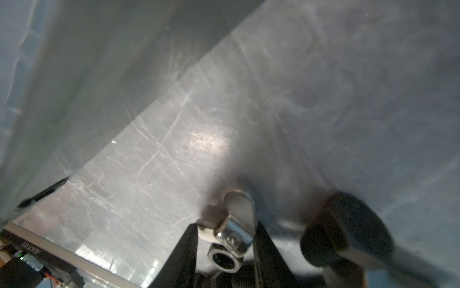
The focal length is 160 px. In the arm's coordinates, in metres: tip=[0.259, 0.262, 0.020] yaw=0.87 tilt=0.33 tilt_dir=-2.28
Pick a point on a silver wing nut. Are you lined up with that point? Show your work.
Silver wing nut: at (236, 222)
Spot straight below the gripper: (223, 232)
Offset right in the image ≈ 0.008 m
Offset up in the image ≈ 0.014 m
Image right, in the arm's axes = (cos(yaw), sin(yaw)) = (cos(0.87), sin(0.87)) = (0.645, 0.764)
Image up, in the arm's axes = (-sin(yaw), cos(yaw)) = (-0.764, 0.645)
Move = offset right × image right + offset up × image up = 0.008 × (0.645, 0.764) + 0.014 × (-0.764, 0.645) = (-0.006, 0.015) m
Goal = tip + move = (0.259, 0.262) + (-0.006, 0.015) = (0.253, 0.277) m
Distance to move = √((-0.006)² + 0.015²) = 0.016 m
Lined up (within 0.02 m)? 0.016 < 0.02, so yes
